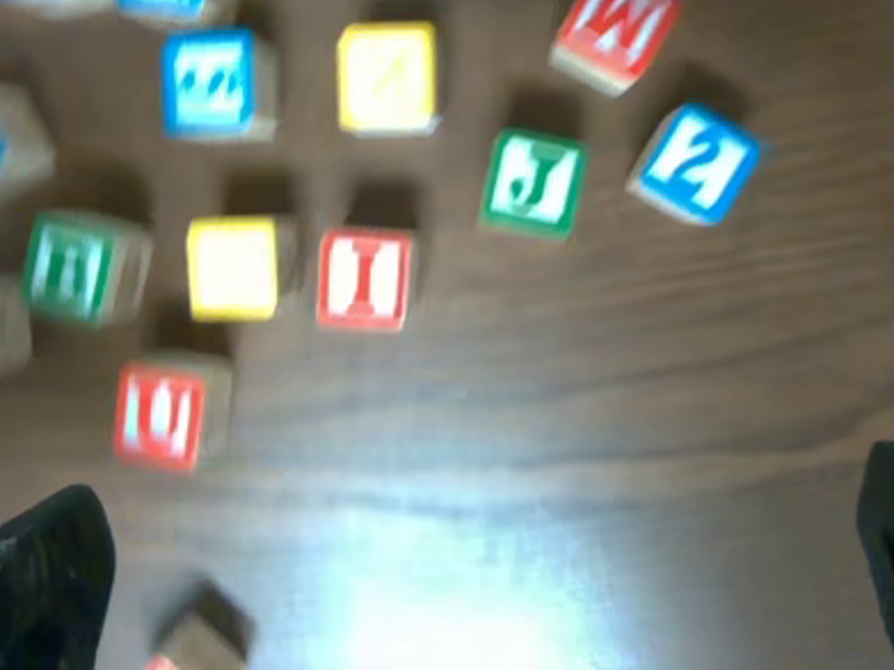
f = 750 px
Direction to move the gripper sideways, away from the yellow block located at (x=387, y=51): right.
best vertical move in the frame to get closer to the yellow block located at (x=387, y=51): up
